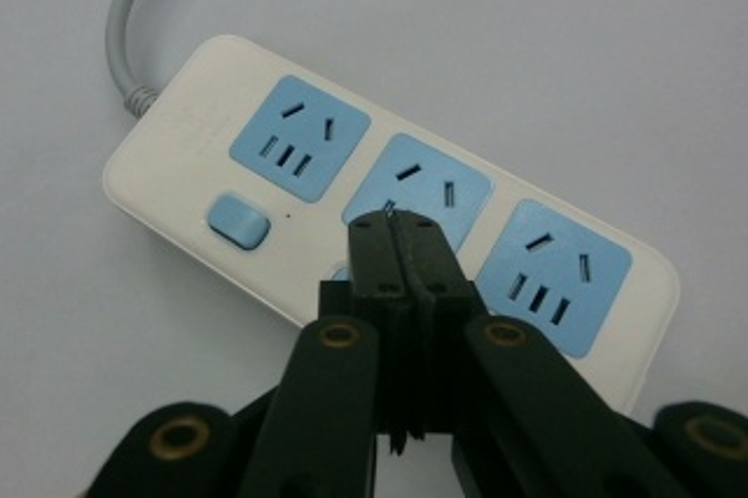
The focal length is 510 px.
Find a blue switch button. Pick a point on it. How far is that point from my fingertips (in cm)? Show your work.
Where the fingertips would meet: at (391, 251), depth ≈ 11.4 cm
Blue switch button: at (237, 220), depth ≈ 15.0 cm
Forward = object depth - fingertip depth = 15.0 - 11.4 = 3.6 cm
Right of the fingertips ≈ -4.2 cm
Down from the fingertips ≈ -0.7 cm
Distance = sqrt(forward^2 + right^2 + down^2) = sqrt(3.6^2 + (-4.2)^2 + (-0.7)^2) = 5.6 cm
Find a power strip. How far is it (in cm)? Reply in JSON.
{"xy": [260, 155], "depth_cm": 15.8}
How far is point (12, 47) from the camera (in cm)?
21.6
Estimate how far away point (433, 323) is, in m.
0.079
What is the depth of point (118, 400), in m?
0.166
